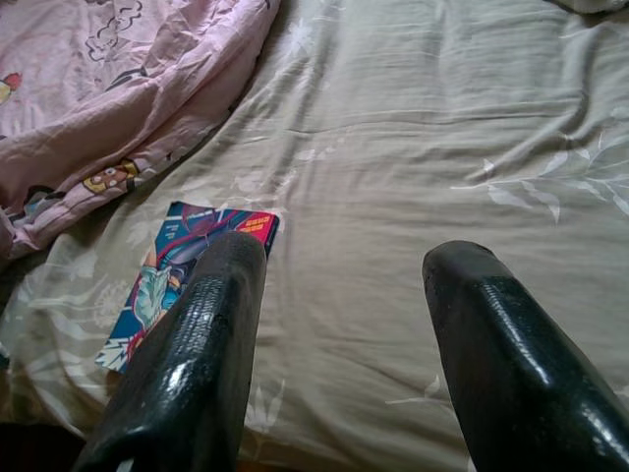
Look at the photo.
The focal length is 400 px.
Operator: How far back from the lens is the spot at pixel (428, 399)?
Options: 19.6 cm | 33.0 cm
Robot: 33.0 cm
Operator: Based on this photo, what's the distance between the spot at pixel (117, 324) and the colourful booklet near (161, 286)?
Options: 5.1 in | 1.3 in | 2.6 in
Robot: 2.6 in
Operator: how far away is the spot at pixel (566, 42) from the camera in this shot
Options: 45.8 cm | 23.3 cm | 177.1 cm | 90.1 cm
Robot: 45.8 cm
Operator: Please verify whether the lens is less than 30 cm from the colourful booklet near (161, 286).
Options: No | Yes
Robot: No
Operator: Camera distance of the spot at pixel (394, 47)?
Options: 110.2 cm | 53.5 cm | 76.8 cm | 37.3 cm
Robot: 53.5 cm
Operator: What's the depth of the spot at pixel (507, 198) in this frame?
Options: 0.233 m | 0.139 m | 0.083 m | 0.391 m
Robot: 0.391 m
